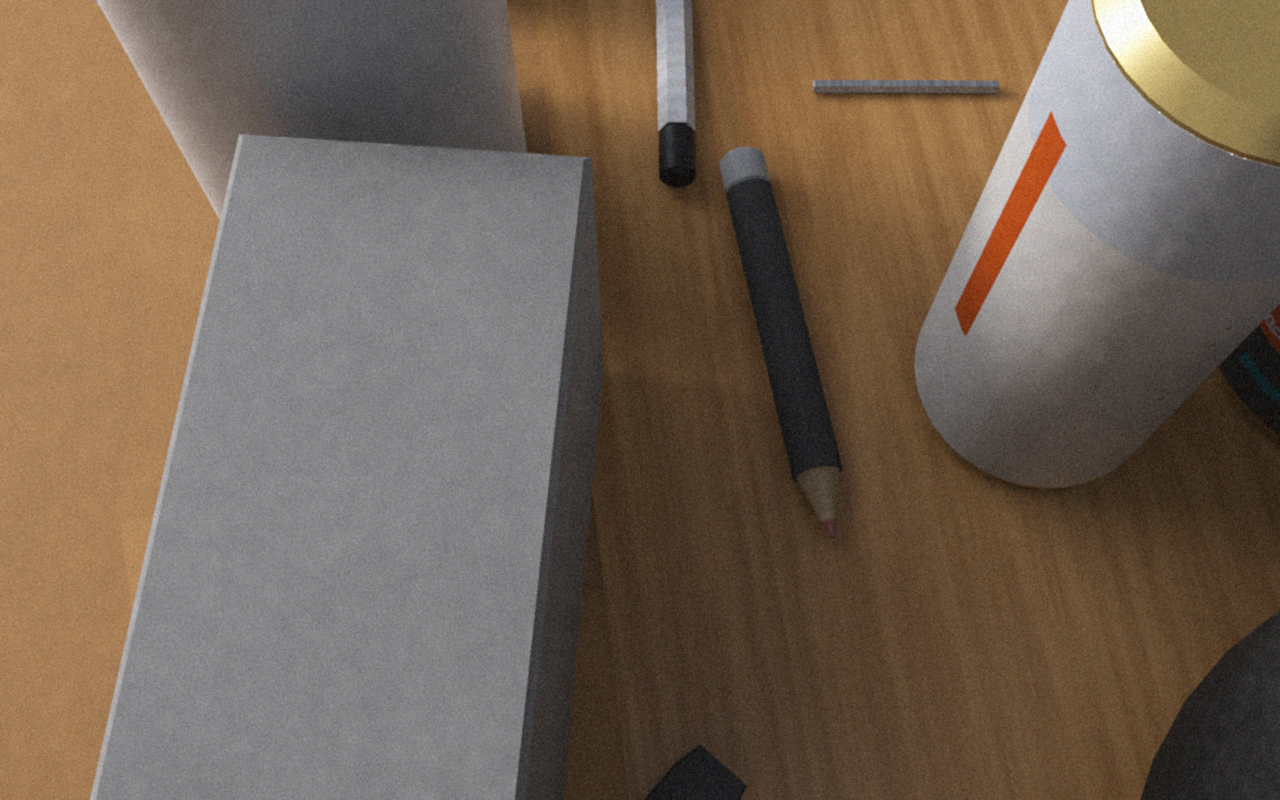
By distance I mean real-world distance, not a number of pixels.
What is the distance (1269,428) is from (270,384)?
0.693ft

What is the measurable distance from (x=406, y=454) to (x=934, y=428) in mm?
135

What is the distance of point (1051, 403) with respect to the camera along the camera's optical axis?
0.250 meters

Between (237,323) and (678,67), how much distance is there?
15.1 centimetres

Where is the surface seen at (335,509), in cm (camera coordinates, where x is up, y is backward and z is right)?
(-1.6, -19.7, -4.4)

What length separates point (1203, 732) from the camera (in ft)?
0.806

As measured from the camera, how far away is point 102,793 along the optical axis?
0.182m

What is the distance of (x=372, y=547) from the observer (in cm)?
19.5

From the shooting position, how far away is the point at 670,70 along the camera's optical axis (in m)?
0.323

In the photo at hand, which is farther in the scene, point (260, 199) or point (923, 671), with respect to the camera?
point (923, 671)

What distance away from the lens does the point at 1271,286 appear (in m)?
0.204

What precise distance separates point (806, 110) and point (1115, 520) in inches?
4.76

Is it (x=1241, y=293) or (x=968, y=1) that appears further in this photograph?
(x=968, y=1)

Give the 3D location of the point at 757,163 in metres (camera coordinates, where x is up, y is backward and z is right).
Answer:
(0.054, -0.311, 0.027)

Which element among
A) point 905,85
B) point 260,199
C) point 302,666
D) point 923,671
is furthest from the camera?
point 905,85

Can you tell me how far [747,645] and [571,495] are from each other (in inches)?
2.71

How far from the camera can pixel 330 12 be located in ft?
0.689

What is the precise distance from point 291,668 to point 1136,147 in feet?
0.447

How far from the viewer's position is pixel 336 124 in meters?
0.236

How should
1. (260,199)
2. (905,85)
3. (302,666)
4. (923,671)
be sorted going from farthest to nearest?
1. (905,85)
2. (923,671)
3. (260,199)
4. (302,666)

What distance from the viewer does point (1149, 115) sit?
0.177 meters

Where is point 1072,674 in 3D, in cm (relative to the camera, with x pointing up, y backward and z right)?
(-5.6, -27.6, 8.9)

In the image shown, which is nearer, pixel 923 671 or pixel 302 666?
pixel 302 666
